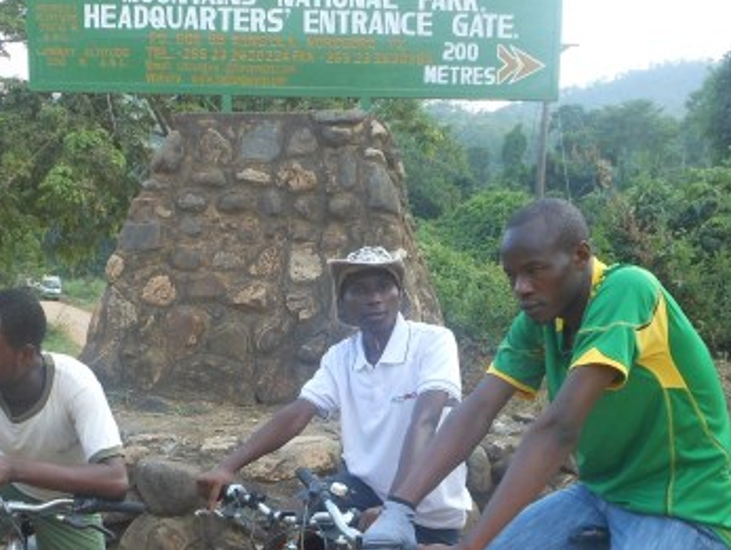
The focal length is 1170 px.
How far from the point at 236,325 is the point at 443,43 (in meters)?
2.06

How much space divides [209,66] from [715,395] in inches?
180

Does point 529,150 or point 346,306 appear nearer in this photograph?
point 346,306

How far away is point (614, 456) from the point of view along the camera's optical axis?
10.4ft

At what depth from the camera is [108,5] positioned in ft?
22.9

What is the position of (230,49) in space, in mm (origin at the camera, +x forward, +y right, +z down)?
(7032, -802, -1319)

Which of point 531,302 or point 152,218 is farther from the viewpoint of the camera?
point 152,218

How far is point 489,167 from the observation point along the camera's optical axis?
4933 centimetres

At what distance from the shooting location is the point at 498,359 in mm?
3440

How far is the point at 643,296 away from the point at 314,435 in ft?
9.26

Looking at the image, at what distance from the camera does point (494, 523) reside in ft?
9.53

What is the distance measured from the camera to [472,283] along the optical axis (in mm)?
12241

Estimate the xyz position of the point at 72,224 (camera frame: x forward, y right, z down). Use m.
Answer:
(13.73, -3.46, -0.60)

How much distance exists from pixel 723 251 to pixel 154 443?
40.4ft

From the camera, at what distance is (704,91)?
38392mm

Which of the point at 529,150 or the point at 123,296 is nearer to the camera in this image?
the point at 123,296

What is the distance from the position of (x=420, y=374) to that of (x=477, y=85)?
11.5ft

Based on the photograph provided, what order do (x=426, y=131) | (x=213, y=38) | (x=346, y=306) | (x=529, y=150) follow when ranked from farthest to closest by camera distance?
(x=529, y=150), (x=426, y=131), (x=213, y=38), (x=346, y=306)

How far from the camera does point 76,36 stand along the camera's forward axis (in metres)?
6.96

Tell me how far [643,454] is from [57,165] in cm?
1067

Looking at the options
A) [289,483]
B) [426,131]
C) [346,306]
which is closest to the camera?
[346,306]

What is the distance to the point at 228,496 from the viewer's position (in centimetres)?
313

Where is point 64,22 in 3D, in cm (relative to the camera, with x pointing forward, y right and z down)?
(695, -177, -148)
